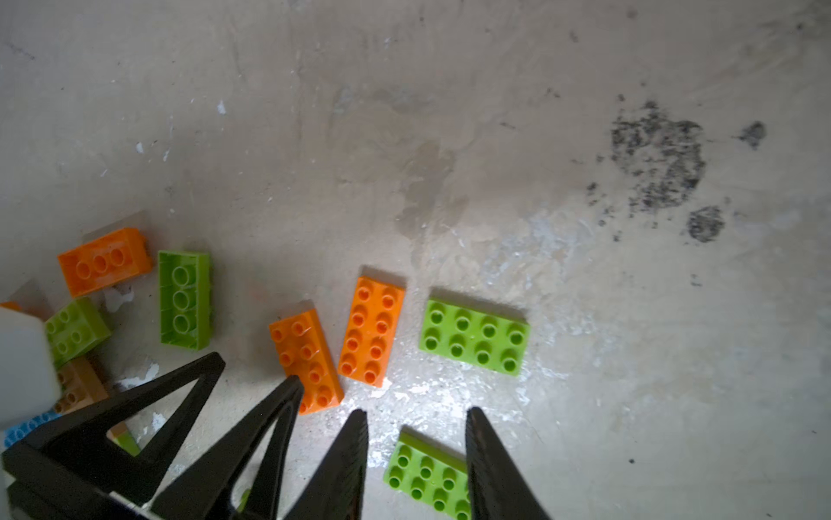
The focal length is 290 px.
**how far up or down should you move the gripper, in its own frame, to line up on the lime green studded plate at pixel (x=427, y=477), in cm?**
down by 11.8cm

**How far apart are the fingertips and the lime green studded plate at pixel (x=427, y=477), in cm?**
12.8cm

